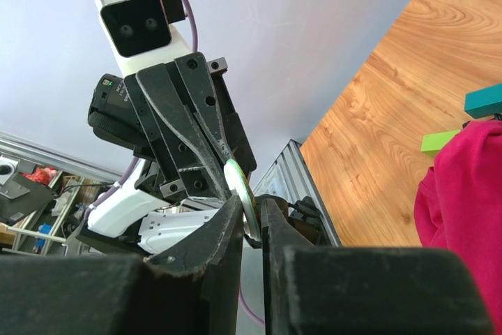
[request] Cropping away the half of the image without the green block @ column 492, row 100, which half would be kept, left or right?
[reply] Right
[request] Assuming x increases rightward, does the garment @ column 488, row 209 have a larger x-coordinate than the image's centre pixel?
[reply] Yes
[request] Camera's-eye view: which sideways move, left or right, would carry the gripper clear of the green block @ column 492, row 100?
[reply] Left
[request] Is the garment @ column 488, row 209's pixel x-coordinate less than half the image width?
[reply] No
